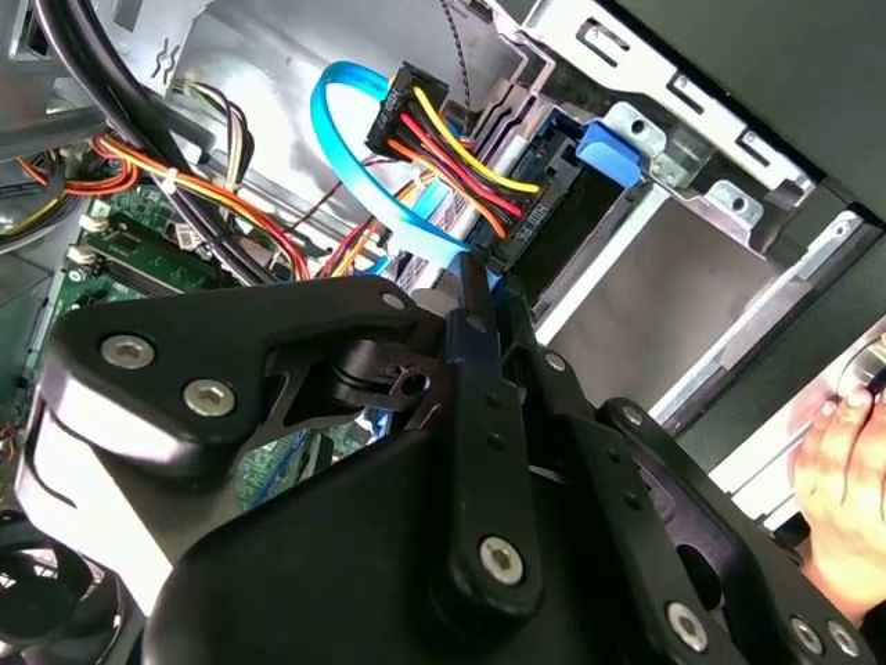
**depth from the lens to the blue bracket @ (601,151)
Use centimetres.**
13.4 cm.

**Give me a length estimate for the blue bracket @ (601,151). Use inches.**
0.7 in.

